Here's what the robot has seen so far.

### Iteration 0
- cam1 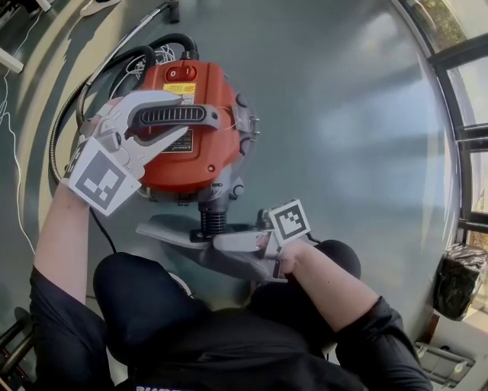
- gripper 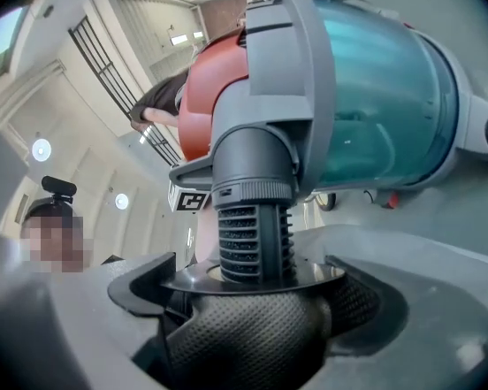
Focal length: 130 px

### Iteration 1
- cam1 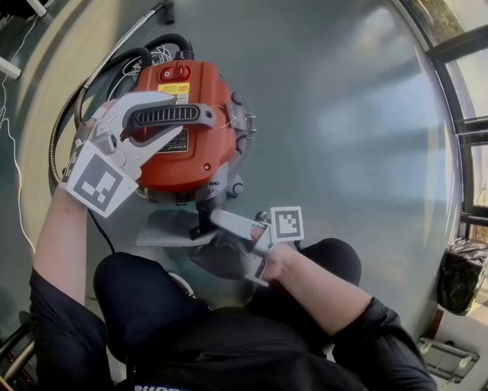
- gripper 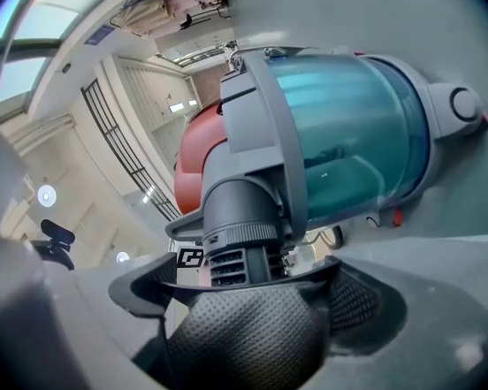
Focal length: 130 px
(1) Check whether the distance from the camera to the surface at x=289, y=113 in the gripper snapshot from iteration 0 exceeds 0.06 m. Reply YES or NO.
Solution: YES
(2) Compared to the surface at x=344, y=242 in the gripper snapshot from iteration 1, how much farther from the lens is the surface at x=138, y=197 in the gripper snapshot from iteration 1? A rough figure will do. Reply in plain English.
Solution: by 4.1 m
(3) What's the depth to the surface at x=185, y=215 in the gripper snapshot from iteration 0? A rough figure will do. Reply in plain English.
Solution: 8.3 m, roughly.
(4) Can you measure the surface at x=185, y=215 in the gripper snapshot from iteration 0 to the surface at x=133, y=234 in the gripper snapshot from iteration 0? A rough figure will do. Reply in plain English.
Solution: Around 3.6 m.
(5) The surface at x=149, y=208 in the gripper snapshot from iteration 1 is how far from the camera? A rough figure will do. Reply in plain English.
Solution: Estimated at 5.1 m.
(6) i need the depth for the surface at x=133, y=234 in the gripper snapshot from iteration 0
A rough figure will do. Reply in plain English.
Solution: It's roughly 4.8 m from the lens.
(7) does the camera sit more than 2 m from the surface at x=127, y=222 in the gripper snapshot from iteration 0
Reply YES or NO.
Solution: YES
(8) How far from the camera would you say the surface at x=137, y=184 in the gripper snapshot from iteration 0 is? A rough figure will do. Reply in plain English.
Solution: 5.2 m from the camera.
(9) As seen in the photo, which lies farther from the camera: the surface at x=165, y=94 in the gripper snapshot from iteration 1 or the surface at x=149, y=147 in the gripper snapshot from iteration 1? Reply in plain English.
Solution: The surface at x=165, y=94 in the gripper snapshot from iteration 1.
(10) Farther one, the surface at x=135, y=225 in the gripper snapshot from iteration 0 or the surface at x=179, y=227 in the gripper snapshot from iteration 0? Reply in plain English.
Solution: The surface at x=179, y=227 in the gripper snapshot from iteration 0, by depth.
